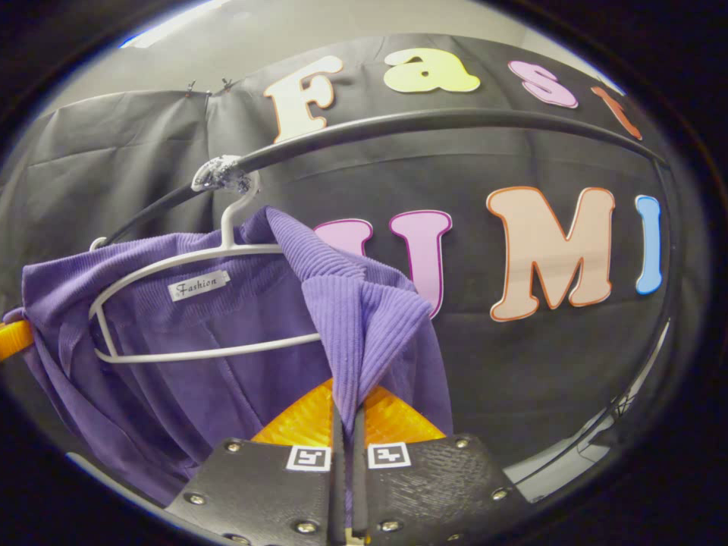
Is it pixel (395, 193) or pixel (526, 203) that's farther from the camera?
pixel (395, 193)

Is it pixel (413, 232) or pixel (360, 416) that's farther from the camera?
pixel (413, 232)

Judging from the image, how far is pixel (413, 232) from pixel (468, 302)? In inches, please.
7.9 inches

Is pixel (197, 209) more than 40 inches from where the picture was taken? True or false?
false

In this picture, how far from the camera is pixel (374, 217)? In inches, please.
20.0 inches

